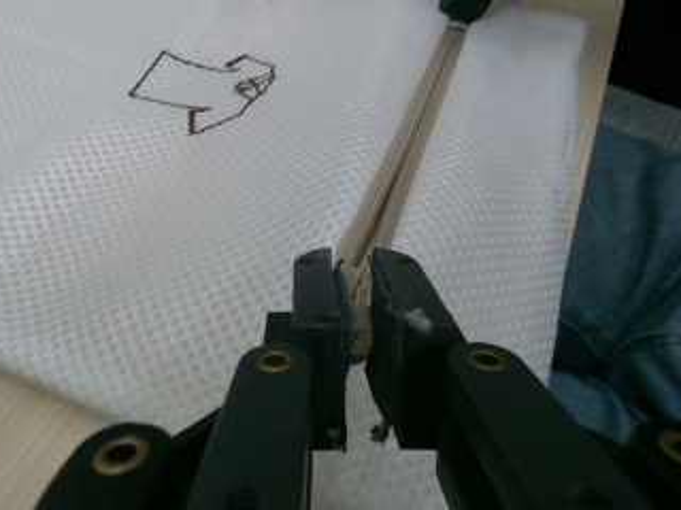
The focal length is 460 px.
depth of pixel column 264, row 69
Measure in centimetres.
23.7 centimetres

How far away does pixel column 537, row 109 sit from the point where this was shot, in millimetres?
245 millimetres

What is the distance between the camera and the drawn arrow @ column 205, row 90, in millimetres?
222 millimetres

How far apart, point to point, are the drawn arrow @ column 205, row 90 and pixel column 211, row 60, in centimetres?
2.3 centimetres

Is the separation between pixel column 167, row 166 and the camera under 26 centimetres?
Yep

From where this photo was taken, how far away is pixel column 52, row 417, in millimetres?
136 millimetres

